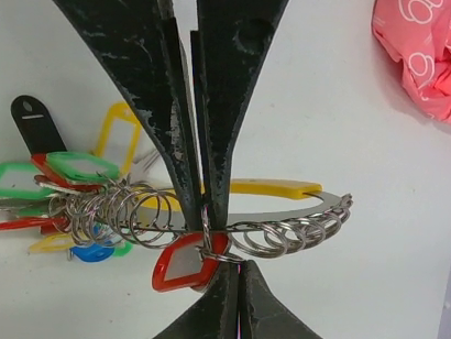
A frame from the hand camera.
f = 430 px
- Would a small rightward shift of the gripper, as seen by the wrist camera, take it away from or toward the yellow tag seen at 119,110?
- away from
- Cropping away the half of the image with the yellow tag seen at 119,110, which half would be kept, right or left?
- right
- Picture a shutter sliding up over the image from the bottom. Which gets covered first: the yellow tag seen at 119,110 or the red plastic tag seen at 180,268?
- the red plastic tag
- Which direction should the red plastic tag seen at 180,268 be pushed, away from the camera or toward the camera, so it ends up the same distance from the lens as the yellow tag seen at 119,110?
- away from the camera
